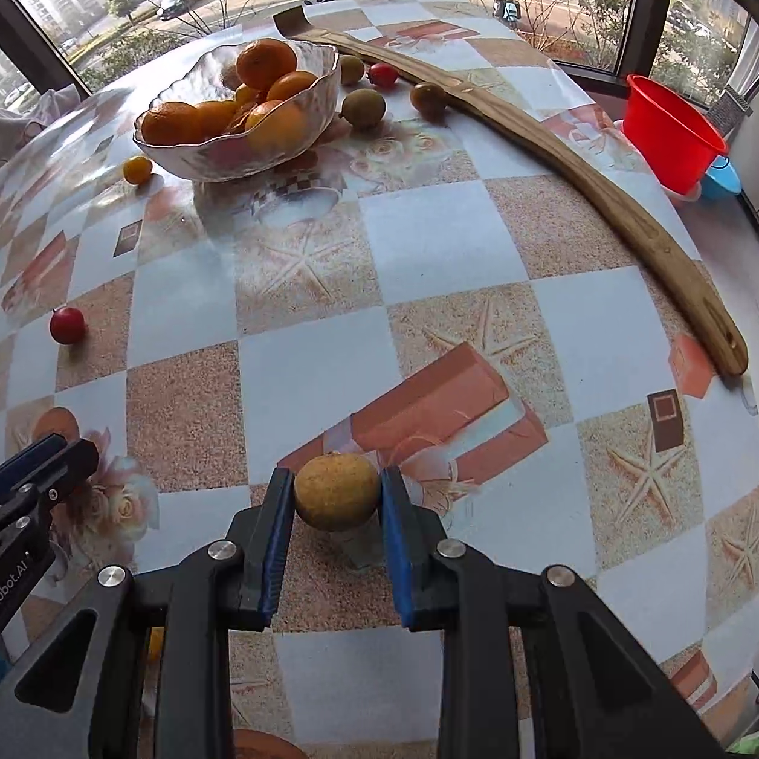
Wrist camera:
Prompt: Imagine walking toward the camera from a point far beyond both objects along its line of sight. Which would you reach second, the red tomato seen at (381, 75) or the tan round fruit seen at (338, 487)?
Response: The tan round fruit

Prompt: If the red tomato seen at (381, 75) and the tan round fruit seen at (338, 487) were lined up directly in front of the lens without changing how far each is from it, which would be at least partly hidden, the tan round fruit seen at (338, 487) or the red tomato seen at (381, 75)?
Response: The red tomato

